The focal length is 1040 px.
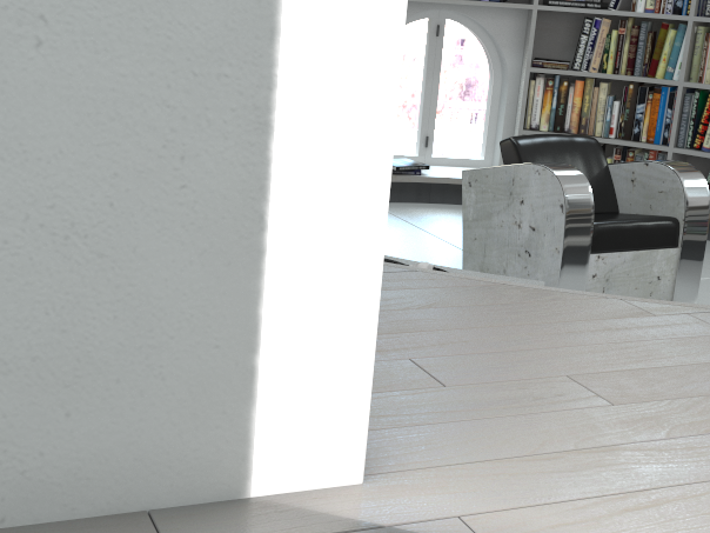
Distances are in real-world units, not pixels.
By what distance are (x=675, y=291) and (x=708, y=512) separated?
3.40 metres

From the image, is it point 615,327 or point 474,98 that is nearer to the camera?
point 615,327

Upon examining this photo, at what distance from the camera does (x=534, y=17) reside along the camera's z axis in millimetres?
6441

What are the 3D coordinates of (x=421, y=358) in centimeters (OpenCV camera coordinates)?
(12, 16, 190)

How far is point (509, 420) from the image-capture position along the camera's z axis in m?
1.66

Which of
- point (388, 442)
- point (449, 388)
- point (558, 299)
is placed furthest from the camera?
point (558, 299)

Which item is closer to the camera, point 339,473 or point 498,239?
point 339,473

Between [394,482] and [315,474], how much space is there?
0.38 feet

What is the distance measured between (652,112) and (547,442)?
519cm

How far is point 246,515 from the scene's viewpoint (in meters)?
1.29

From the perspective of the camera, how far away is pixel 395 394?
172cm

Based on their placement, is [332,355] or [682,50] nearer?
[332,355]

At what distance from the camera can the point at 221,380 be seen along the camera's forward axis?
1276 millimetres

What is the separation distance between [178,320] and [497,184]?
3.53m

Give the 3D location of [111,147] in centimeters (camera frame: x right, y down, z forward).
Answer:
(-27, -13, 114)

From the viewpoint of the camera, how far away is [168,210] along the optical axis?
3.89ft

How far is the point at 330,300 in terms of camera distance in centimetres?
131

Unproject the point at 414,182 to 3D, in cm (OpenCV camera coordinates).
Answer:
(37, -53, 665)

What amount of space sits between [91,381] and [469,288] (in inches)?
50.7

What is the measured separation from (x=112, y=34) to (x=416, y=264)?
1.99 metres

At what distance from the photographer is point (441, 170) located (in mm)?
6951

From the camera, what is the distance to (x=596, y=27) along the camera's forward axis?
6.42 metres

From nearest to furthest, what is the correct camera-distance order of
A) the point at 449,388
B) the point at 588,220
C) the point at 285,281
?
the point at 285,281, the point at 449,388, the point at 588,220
